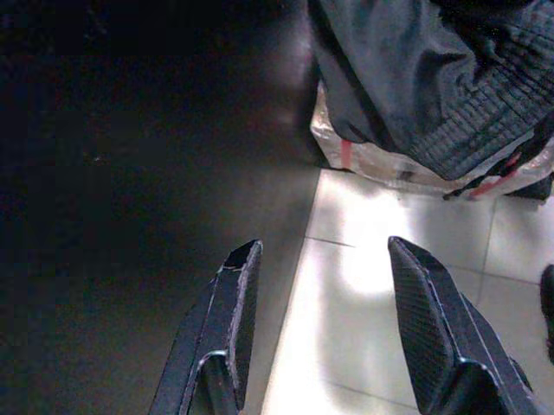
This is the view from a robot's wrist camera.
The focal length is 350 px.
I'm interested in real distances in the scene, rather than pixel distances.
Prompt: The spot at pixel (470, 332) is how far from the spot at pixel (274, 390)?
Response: 71.1 centimetres

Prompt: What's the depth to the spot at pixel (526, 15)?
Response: 16.0 centimetres

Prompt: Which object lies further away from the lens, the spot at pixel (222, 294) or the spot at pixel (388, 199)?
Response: The spot at pixel (388, 199)

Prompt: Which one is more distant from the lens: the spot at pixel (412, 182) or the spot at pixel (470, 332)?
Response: The spot at pixel (412, 182)

